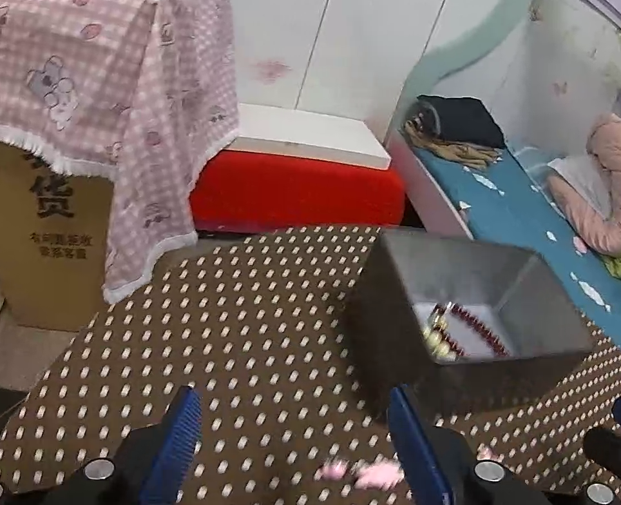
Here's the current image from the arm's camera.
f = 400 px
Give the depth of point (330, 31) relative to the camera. Roughly 125.1 cm.
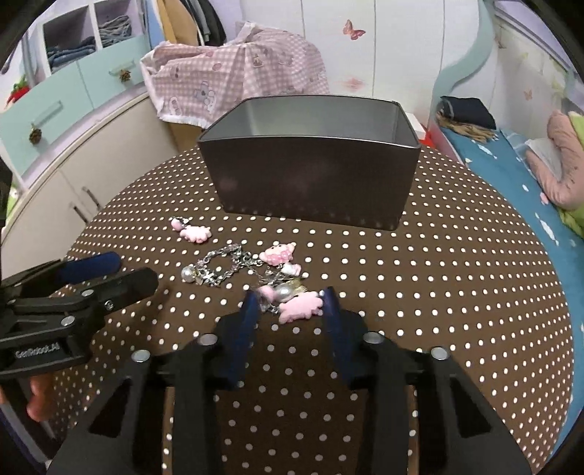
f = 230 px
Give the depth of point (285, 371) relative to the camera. Roughly 10.6 cm.
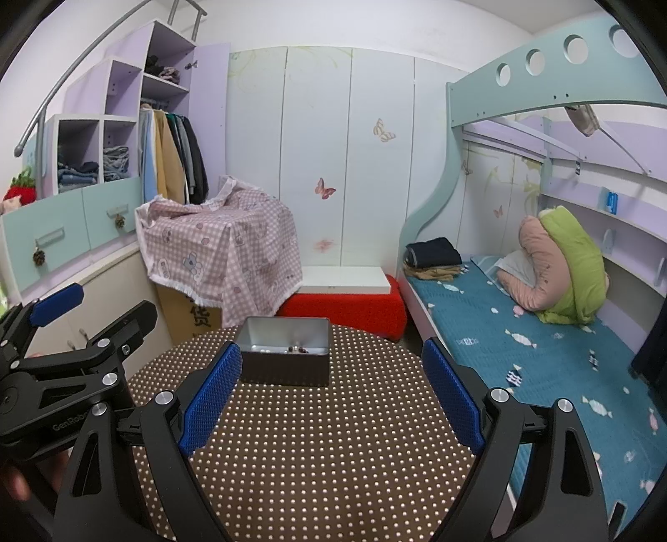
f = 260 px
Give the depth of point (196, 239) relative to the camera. Roughly 84.9 cm.
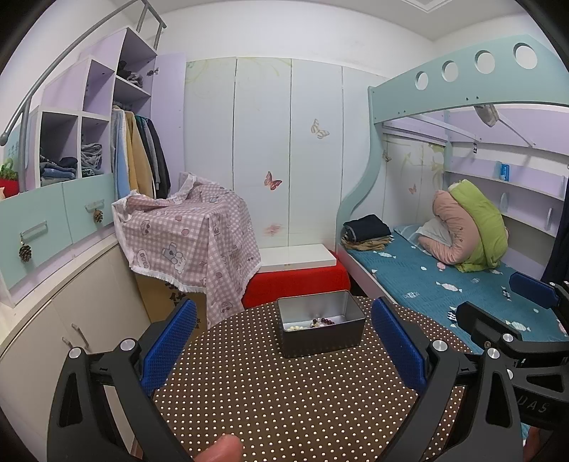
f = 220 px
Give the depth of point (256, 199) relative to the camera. Roughly 156.6 cm.
